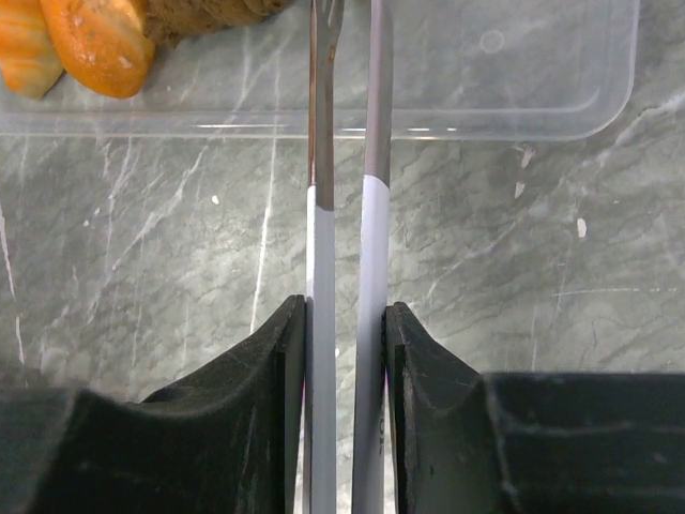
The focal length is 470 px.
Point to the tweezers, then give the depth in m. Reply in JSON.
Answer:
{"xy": [375, 214], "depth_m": 0.144}

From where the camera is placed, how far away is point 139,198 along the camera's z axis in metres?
0.281

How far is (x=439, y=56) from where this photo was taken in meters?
0.223

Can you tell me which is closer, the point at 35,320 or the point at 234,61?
the point at 234,61

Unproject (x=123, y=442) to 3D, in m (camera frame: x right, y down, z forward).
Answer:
(-0.020, 0.017, 0.044)

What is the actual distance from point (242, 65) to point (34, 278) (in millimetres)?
191

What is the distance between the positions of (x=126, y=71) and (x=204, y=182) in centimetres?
7.2

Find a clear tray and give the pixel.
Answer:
[506,64]

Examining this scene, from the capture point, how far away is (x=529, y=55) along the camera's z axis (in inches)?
8.20

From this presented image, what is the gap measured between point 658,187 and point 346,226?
0.141 meters

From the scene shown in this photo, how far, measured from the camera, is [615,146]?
0.637 ft

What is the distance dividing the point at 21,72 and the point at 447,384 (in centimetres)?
32.5

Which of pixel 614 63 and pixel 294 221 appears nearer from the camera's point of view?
pixel 614 63

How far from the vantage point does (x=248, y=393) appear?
0.077 meters

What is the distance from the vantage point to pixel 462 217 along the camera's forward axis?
21.6cm

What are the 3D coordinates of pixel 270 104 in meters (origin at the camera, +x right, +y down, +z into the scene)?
(-0.039, -0.083, 0.254)

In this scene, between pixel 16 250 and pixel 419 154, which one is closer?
pixel 419 154

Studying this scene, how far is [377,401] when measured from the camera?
0.427 ft

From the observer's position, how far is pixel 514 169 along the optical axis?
0.684 feet
